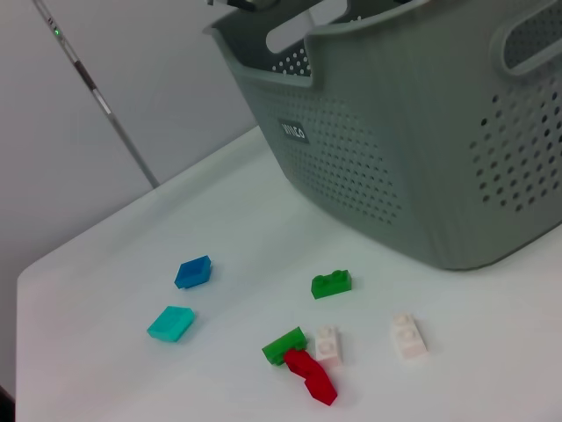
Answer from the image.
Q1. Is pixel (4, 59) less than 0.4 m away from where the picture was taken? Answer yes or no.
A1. No.

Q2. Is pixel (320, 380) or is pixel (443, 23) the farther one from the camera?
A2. Pixel (320, 380).

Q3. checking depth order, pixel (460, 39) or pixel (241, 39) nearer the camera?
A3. Pixel (460, 39).

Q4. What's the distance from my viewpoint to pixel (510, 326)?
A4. 0.331 m.

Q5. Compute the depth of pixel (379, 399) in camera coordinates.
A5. 0.328 m.

